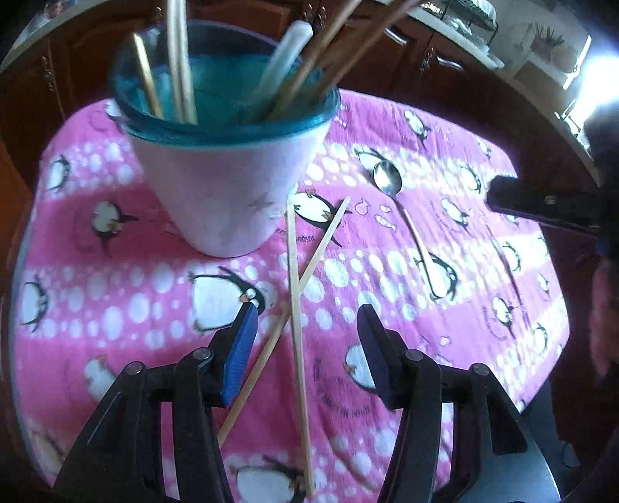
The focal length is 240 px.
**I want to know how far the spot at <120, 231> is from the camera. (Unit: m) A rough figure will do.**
About 0.15m from the camera.

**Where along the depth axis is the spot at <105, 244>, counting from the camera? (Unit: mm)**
144mm or so.

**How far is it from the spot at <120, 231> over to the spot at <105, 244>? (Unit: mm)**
It comes to 18mm.

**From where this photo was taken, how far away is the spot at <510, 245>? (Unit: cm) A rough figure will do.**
Depth: 27cm.

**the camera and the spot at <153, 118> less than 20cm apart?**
Yes.

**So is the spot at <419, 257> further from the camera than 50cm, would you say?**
No.

